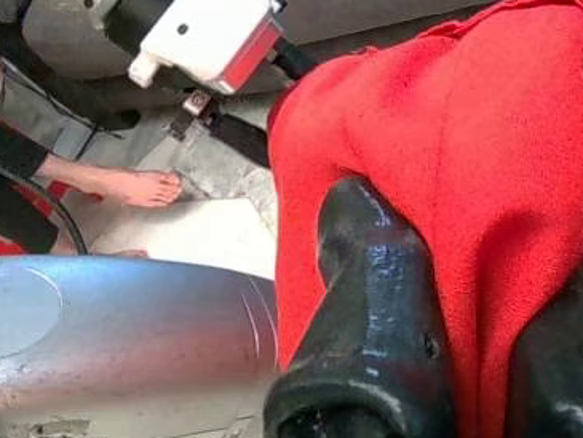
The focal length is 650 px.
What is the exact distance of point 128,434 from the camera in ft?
1.111

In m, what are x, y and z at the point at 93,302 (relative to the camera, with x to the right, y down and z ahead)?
(-0.091, 0.038, 0.317)

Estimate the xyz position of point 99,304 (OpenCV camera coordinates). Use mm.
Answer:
(-88, 39, 317)

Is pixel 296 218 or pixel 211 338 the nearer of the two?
pixel 296 218

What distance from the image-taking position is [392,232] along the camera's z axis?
0.069m

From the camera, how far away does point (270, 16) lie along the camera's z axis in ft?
0.930

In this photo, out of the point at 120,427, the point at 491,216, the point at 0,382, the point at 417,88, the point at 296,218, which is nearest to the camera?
the point at 491,216

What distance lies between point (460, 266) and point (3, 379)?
0.273 meters

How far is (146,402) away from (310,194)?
0.791ft

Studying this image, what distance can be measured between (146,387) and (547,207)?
29.0 centimetres

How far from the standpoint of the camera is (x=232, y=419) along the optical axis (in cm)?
36.0

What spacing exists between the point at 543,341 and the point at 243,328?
0.297m

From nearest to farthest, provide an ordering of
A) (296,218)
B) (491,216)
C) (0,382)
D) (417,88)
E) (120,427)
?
1. (491,216)
2. (417,88)
3. (296,218)
4. (0,382)
5. (120,427)

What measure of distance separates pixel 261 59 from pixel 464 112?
0.775 ft

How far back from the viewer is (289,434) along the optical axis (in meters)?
0.060

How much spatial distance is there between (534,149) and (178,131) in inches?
11.08

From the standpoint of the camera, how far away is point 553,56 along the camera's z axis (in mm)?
67

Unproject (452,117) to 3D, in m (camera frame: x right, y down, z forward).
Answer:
(0.018, -0.011, 0.070)

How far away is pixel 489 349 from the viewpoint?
0.198 feet

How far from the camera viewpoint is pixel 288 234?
0.415 ft

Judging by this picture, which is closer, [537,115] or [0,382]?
[537,115]

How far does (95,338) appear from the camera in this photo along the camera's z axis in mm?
311

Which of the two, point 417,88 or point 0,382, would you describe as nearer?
point 417,88
